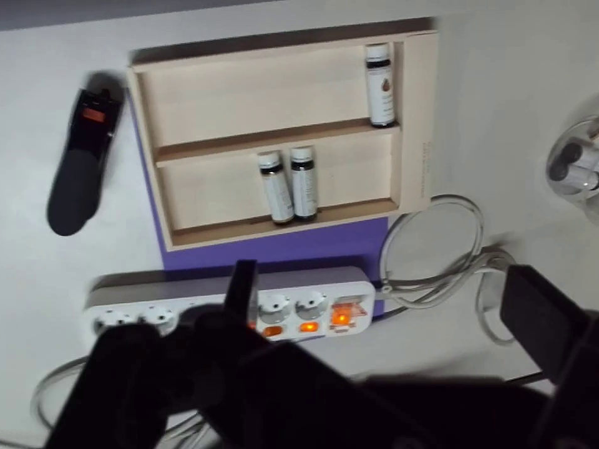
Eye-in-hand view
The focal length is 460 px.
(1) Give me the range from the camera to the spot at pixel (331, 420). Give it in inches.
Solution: 3.0 in
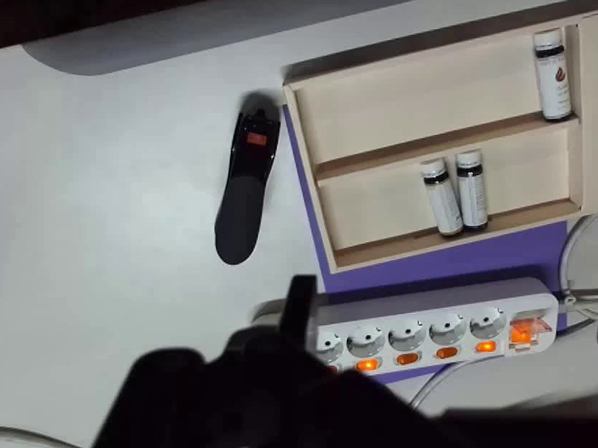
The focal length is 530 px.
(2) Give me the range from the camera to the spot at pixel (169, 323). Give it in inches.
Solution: 21.4 in
